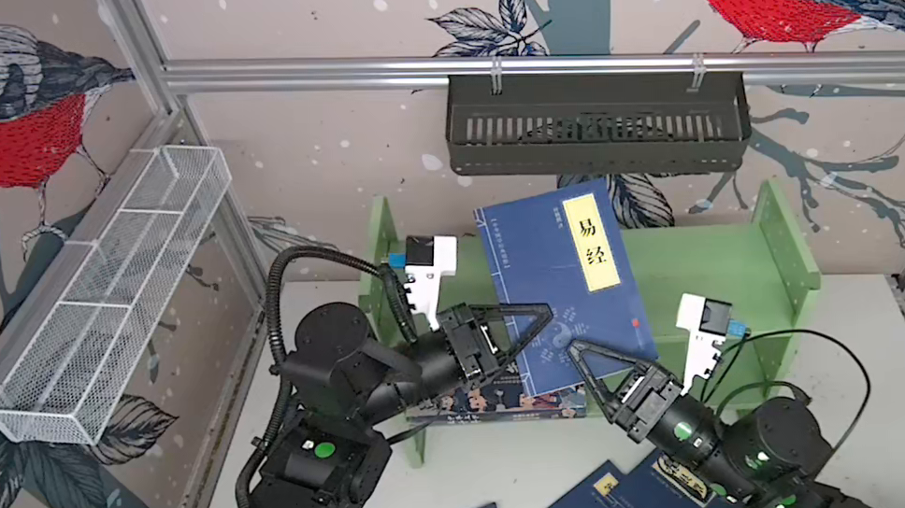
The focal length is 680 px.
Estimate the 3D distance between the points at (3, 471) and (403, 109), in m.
0.669
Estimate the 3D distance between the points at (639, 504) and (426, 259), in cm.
49.1
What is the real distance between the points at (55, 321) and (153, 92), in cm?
39.7
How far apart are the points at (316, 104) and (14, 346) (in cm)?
52.4
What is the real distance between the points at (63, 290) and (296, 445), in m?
0.393
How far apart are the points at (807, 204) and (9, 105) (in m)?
1.099
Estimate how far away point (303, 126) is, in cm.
102.5
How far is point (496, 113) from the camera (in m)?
0.955
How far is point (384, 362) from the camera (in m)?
0.517
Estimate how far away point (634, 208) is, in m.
1.162
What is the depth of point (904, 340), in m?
1.157
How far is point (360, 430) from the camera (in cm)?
55.3
